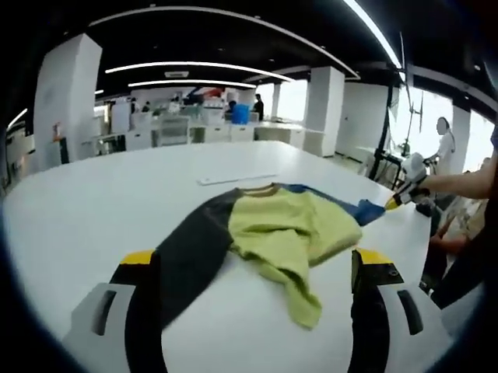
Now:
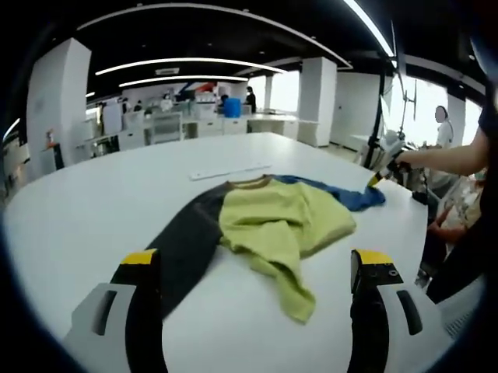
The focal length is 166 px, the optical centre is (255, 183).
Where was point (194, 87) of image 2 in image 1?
[202, 91]
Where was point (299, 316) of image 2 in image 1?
[306, 322]
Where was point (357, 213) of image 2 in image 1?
[363, 224]
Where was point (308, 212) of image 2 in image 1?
[316, 222]
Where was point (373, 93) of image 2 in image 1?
[381, 105]
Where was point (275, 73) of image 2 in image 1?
[283, 81]
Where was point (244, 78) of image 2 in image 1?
[252, 85]
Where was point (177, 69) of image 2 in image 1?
[187, 73]
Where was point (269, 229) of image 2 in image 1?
[278, 237]
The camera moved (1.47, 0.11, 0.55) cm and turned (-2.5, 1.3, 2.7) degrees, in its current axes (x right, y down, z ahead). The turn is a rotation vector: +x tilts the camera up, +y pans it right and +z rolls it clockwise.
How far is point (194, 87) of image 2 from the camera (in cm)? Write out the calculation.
Same point in image 1: (202, 91)
Lens distortion: too large to triangulate
Estimated depth ~ 507.2 cm
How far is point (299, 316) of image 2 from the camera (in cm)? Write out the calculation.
Same point in image 1: (306, 322)
Lens distortion: too large to triangulate
Estimated depth ~ 14.9 cm
